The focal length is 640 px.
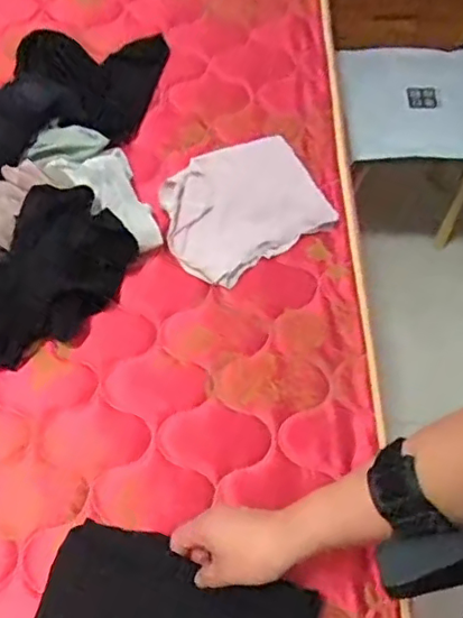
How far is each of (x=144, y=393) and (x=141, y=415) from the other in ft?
0.086

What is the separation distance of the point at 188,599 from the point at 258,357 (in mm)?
268

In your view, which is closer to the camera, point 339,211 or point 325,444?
point 325,444

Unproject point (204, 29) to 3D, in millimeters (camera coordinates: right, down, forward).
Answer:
(-43, -417, 987)

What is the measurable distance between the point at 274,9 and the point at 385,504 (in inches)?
32.50

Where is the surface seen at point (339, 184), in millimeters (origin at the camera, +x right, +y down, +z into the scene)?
(135, -158, 852)

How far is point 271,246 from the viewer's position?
2.614 feet

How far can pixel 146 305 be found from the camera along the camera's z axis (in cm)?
74.8

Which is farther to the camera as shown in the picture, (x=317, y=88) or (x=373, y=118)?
(x=373, y=118)

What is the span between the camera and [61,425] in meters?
0.671

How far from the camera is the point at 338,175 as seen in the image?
86.6 centimetres

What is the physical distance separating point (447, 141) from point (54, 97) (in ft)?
2.721

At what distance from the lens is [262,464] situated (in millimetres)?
669

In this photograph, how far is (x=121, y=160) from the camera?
824 millimetres

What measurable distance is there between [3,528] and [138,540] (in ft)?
0.449

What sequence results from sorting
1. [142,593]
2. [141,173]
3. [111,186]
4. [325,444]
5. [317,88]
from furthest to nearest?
[317,88] > [141,173] > [111,186] > [325,444] > [142,593]

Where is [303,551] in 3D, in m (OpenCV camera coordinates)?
(0.055, 0.188, 0.497)

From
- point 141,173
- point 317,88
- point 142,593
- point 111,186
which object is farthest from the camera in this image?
point 317,88

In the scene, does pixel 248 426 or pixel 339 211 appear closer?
pixel 248 426

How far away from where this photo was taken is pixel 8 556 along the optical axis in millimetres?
588

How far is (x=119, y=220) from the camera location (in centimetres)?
74.4

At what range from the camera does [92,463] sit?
65.8cm

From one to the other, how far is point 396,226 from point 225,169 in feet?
2.875
